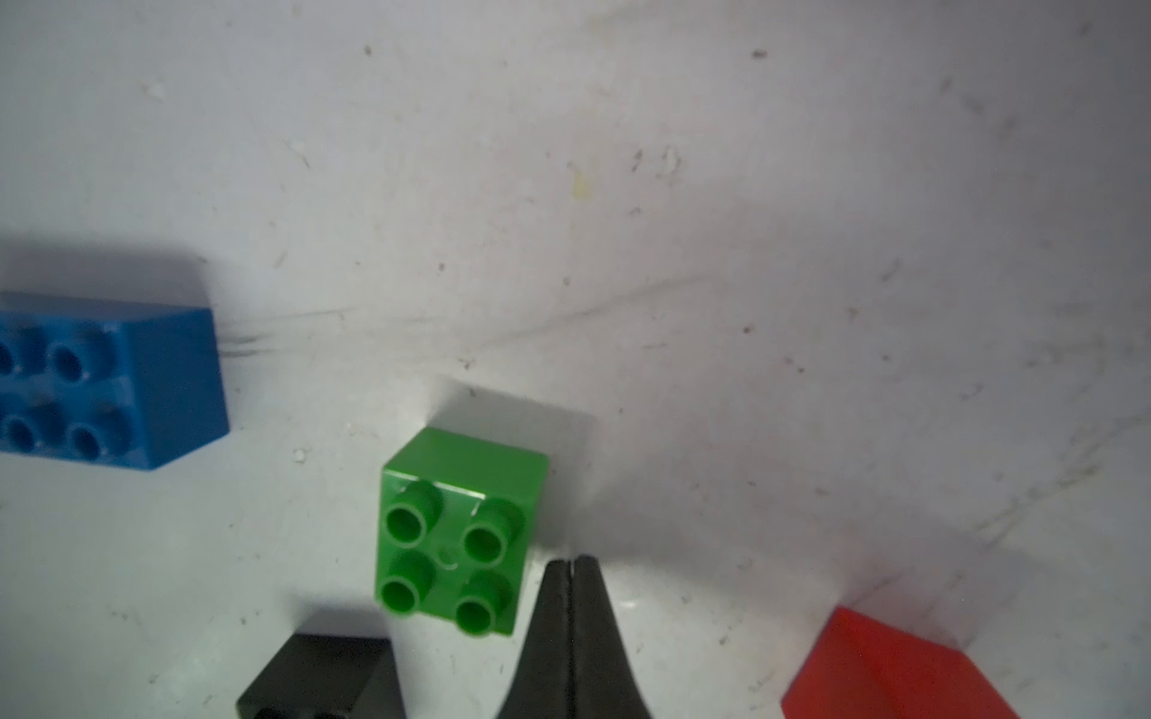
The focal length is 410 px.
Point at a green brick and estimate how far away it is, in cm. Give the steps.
Position in the image: (461, 488)
Edge pixels: (379, 515), (527, 547)
Apparent size = √((527 − 379)² + (547 − 515)²) = 151 px
Real size ≈ 3.0 cm
Depth = focal length × real size ÷ apparent size = 410 × 3.0 ÷ 151 = 8.1 cm
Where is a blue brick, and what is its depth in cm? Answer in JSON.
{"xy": [110, 370], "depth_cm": 8.4}
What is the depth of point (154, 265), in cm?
9.8
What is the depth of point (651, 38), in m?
0.076
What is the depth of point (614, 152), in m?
0.081
